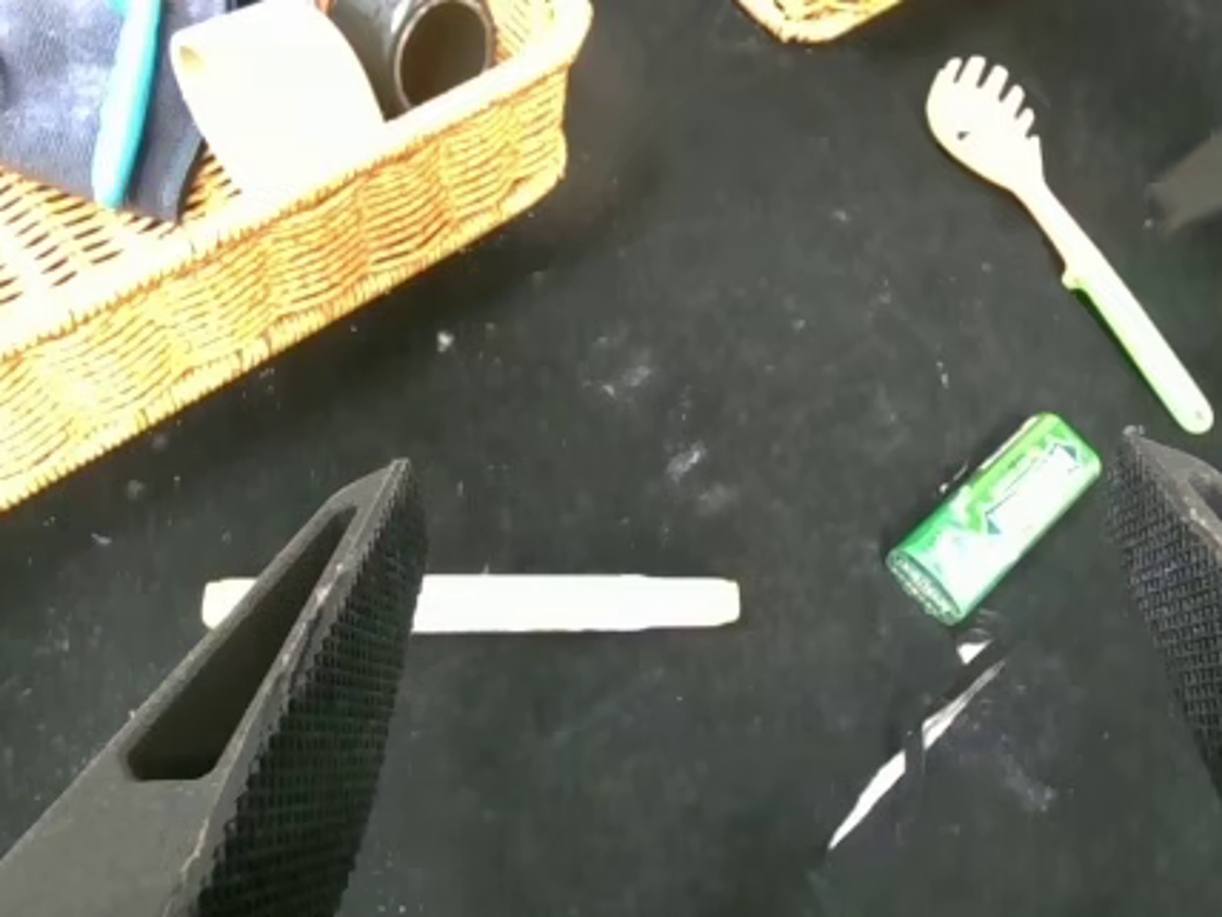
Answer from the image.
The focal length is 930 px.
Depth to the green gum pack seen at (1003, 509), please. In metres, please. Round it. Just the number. 0.31
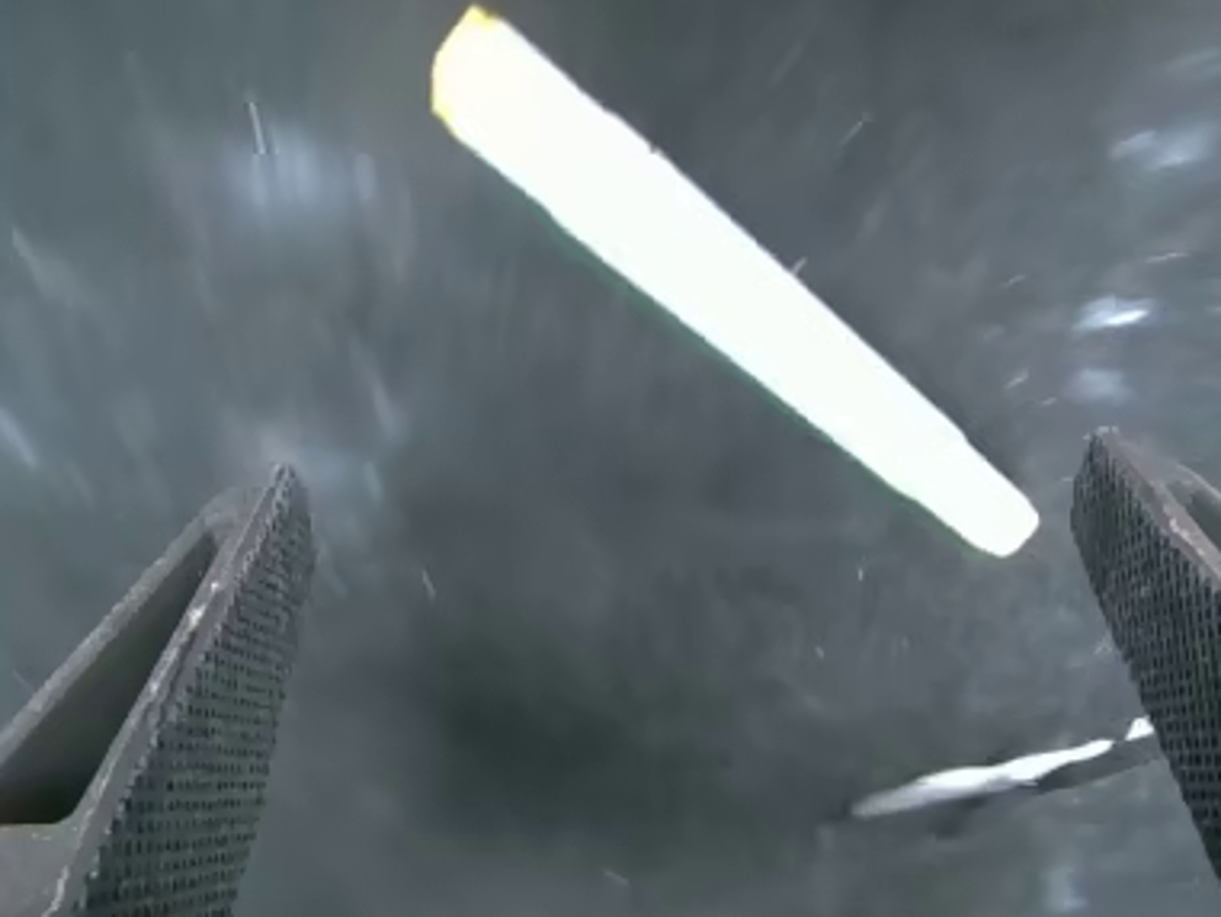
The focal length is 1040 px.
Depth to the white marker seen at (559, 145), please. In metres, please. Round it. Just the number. 0.18
